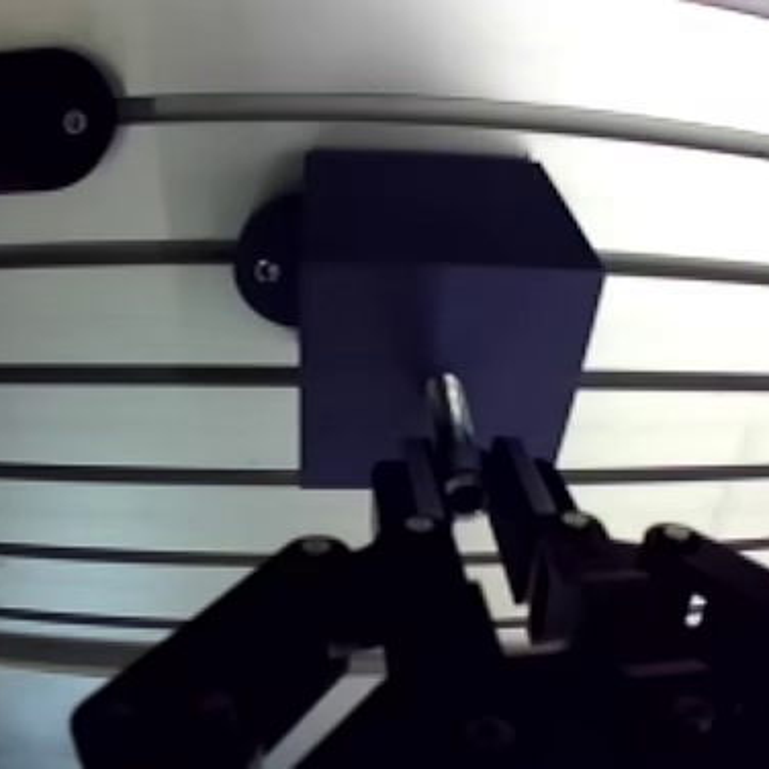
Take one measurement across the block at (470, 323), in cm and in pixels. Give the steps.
Physical size: about 7.4 cm
Edge pixels: (300, 316), (592, 329)
Size in pixels = sqrt((592 - 300)^2 + (329 - 316)^2) = 292 px
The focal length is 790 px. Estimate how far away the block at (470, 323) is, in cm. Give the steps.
Depth = focal length * physical size / size in pixels = 790 * 7.4 / 292 = 20.0 cm
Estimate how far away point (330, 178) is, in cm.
21.4
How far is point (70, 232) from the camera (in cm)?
25.1
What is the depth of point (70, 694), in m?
0.395
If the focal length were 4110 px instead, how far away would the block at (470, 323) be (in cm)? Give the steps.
Depth = focal length * physical size / size in pixels = 4110 * 7.4 / 292 = 104.2 cm
